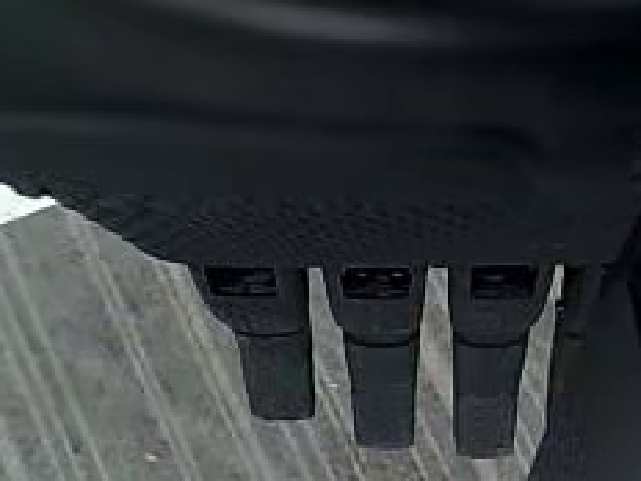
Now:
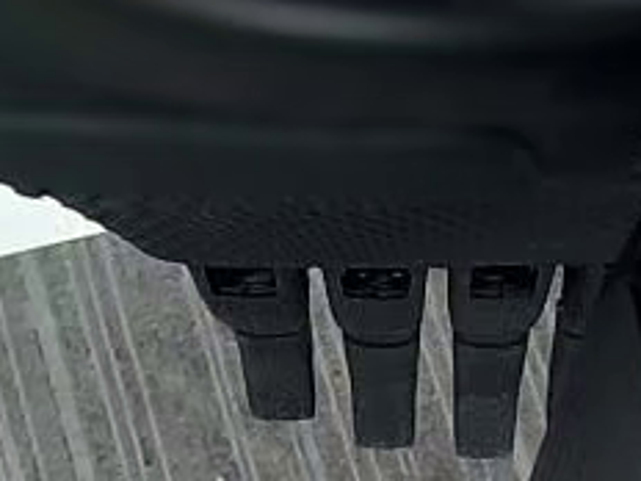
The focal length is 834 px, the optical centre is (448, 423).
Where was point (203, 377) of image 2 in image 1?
[121, 358]
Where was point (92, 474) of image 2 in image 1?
[21, 469]
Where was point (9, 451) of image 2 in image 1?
out of view
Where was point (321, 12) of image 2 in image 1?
on the gripper
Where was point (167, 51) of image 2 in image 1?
on the gripper
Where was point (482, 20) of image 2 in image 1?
on the gripper
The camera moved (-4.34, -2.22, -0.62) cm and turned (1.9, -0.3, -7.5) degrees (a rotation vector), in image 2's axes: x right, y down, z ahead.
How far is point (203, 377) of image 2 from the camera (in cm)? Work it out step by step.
Same point in image 1: (121, 358)
Lens distortion: small
Without the rotation = (121, 358) rotated by (-1.9, 0.3, 7.5) degrees = (136, 344)
Shift in x = 136 − 203 = -67 px
Pixels from centre = 136 − 448 = -312 px
Depth = (focal length × move right − pixels from centre × move ahead) / shift = (834 × (-4.34) − (-312) × (-0.62)) / (-67) = (-3619.56 − 193.44) / (-67) = -3813 / (-67) = 56.9 cm
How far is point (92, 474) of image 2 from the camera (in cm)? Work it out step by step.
Same point in image 1: (21, 469)
Lens distortion: small
Without the rotation = (21, 469) rotated by (-1.9, 0.3, 7.5) degrees = (22, 441)
Shift in x = 22 − 92 = -70 px
Pixels from centre = 22 − 448 = -426 px
Depth = (focal length × move right − pixels from centre × move ahead) / shift = (834 × (-4.34) − (-426) × (-0.62)) / (-70) = (-3619.56 − 264.12) / (-70) = -3883.68 / (-70) = 55.5 cm
